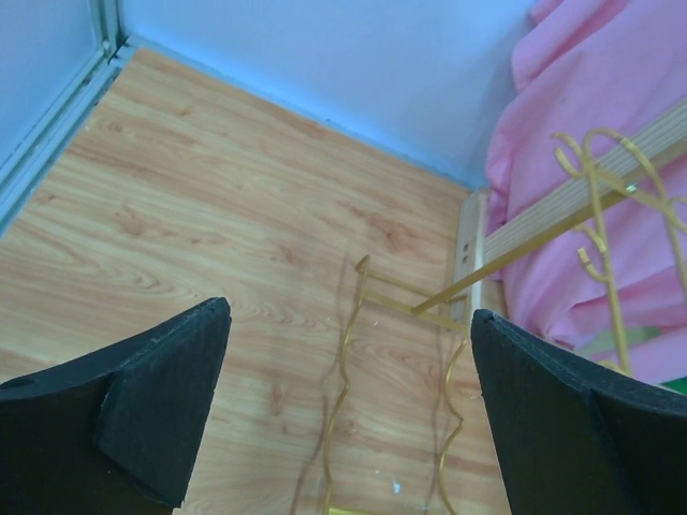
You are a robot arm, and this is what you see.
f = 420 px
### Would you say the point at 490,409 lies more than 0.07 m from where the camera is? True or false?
true

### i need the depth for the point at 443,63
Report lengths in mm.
approximately 567 mm

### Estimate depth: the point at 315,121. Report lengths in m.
approximately 0.657 m

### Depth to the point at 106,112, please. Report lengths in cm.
approximately 53.0 cm

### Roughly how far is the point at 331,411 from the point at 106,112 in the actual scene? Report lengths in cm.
approximately 46.6 cm

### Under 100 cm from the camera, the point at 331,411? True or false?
true

